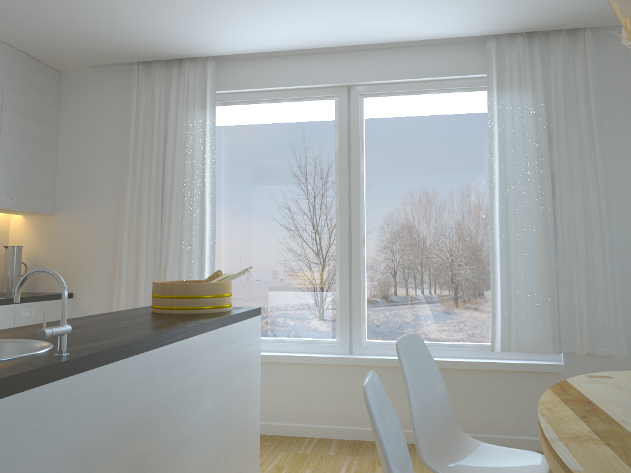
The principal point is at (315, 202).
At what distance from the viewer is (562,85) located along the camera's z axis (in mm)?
3568

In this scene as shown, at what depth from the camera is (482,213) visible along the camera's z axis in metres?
3.74

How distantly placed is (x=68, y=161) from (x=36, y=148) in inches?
10.5

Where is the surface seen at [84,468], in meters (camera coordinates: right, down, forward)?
(-0.56, 0.65, 1.33)

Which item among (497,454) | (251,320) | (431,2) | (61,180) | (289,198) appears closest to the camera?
(497,454)

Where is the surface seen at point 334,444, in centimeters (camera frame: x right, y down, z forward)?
(12, 158, 356)

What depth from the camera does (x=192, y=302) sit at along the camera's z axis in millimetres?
2453

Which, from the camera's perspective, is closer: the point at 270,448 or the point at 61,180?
the point at 270,448

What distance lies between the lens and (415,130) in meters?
3.89

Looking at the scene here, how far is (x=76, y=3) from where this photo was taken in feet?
10.6

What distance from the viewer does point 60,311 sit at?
158 inches

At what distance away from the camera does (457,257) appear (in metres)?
3.74

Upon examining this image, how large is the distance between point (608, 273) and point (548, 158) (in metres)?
0.80

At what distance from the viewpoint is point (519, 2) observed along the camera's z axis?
322 cm

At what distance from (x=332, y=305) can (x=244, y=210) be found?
955mm

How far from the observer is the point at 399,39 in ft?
12.3

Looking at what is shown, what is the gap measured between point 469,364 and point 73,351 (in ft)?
8.99

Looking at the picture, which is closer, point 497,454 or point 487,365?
point 497,454

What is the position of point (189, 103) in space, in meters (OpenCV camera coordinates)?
(-0.94, -0.73, 4.06)

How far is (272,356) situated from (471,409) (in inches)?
53.6

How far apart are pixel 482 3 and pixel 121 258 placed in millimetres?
3012

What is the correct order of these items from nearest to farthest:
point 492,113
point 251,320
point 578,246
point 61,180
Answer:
point 251,320, point 578,246, point 492,113, point 61,180

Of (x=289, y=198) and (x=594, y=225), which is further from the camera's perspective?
(x=289, y=198)
